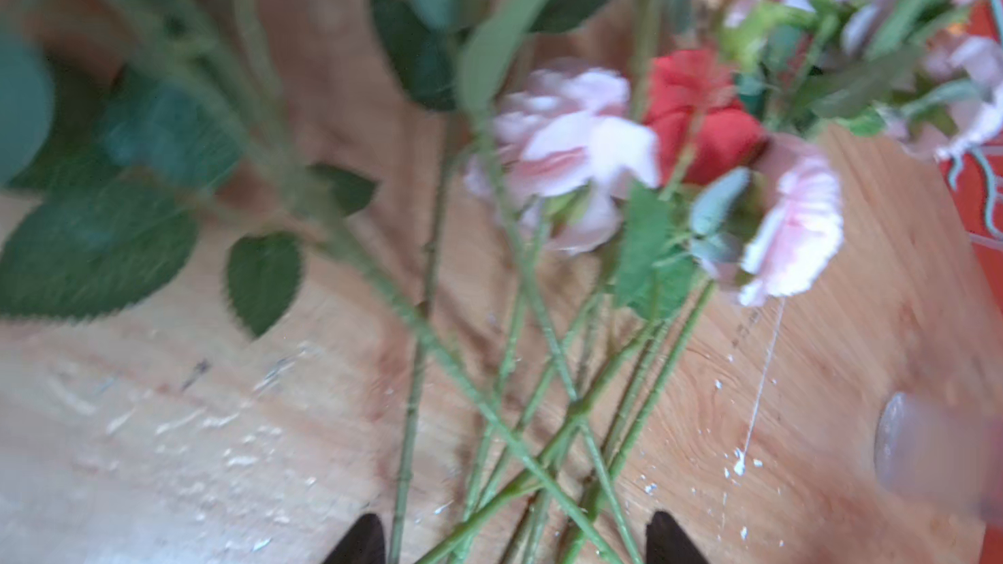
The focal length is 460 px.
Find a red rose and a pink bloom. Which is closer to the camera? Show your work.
Red rose: at (689, 78), depth ≈ 19.5 cm
Pink bloom: at (566, 138), depth ≈ 15.8 cm
Comparison: 15.8 < 19.5
Closer to the camera: pink bloom
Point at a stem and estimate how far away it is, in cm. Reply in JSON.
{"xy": [449, 132], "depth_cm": 18.4}
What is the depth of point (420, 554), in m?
0.184
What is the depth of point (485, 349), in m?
0.198
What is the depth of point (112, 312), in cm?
12.6
